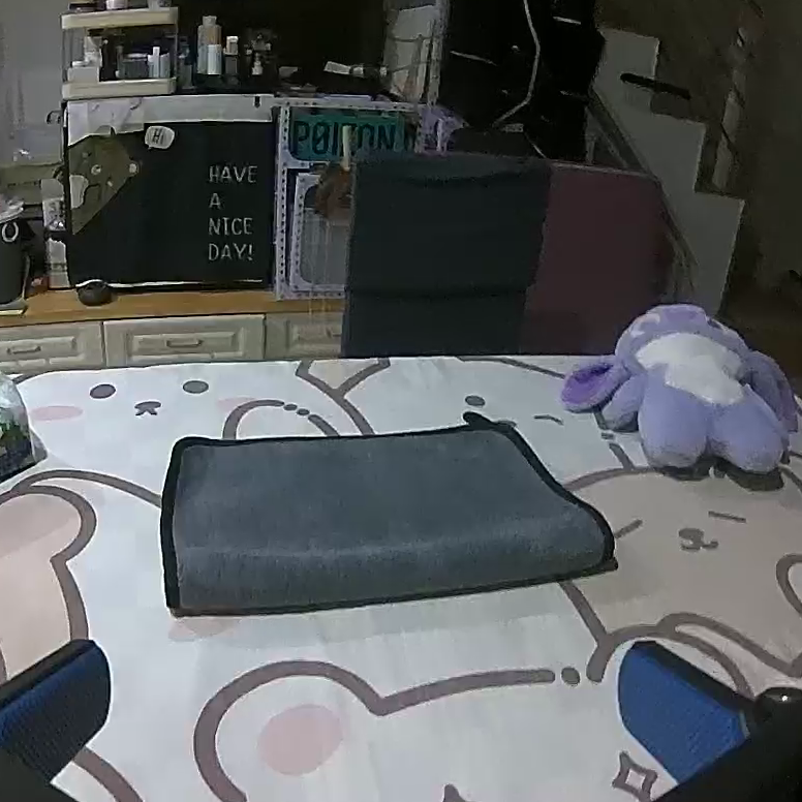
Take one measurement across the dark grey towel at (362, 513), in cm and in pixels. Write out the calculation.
Actual size ≈ 30.1 cm
Opposite edges: (161, 531), (572, 496)
Apparent size = √((572 − 161)² + (531 − 496)²) = 412 px
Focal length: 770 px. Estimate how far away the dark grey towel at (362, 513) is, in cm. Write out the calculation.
Distance from the camera = focal length × actual size / apparent size = 770 × 30.1 / 412 = 56.3 cm
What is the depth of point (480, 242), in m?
1.394
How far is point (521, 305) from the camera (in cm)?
149.8
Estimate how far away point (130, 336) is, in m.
2.209
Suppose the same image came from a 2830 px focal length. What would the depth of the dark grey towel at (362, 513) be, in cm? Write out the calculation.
Distance from the camera = focal length × actual size / apparent size = 2830 × 30.1 / 412 = 206.8 cm
